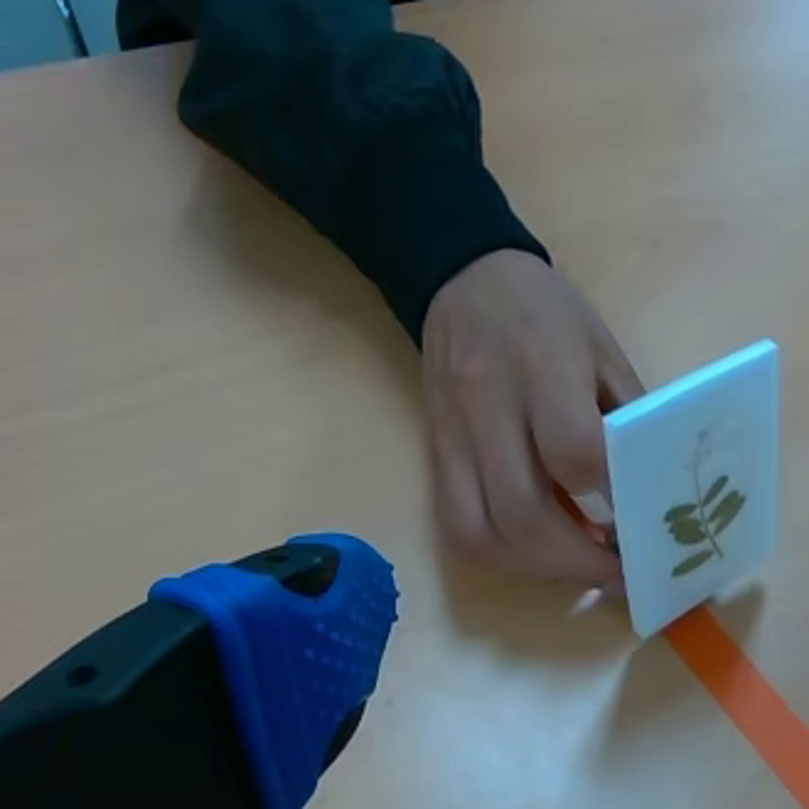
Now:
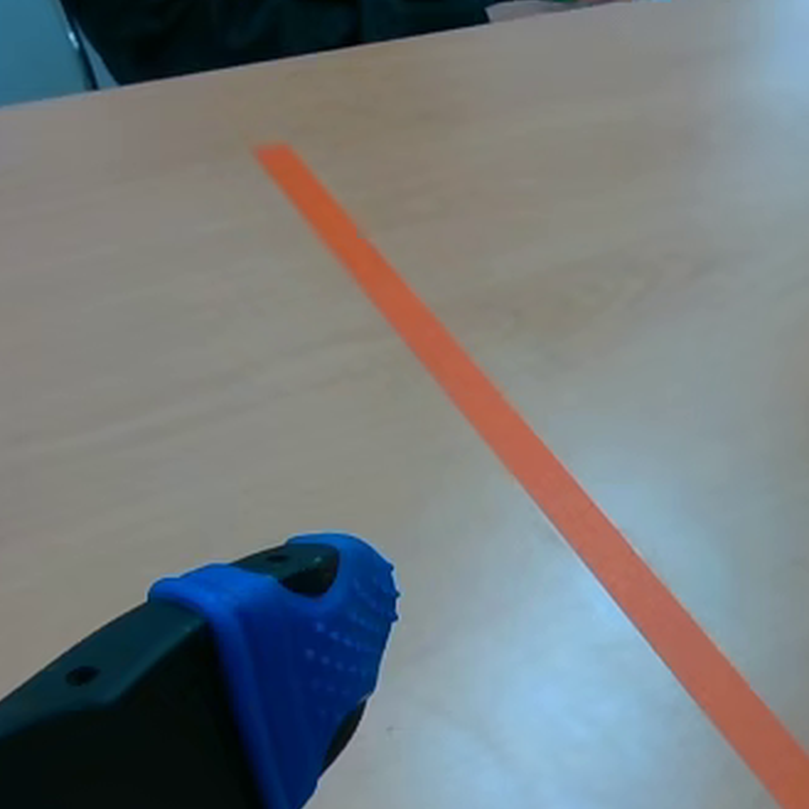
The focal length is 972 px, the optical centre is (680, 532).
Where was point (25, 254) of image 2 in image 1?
[17, 220]
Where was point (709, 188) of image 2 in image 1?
[711, 157]
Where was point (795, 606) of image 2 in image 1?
[797, 580]
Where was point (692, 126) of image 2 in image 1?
[693, 94]
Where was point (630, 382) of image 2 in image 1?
[631, 354]
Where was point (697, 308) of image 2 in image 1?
[698, 279]
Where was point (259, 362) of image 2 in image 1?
[256, 332]
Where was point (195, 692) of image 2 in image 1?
on the gripper
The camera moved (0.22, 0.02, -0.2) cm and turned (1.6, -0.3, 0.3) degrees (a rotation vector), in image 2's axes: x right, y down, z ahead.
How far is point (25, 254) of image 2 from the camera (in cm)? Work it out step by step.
Match in image 1: (17, 220)
Lens distortion: too large to triangulate
Depth ≈ 42.1 cm
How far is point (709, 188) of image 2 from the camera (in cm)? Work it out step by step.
Match in image 1: (711, 157)
Lens distortion: small
Corrected for the turn = (711, 157) rotated by (-1.6, 0.3, -0.3) degrees = (714, 188)
Disparity in x = 714 - 709 = 5 px, too small to triangulate
Depth ≈ 51.7 cm
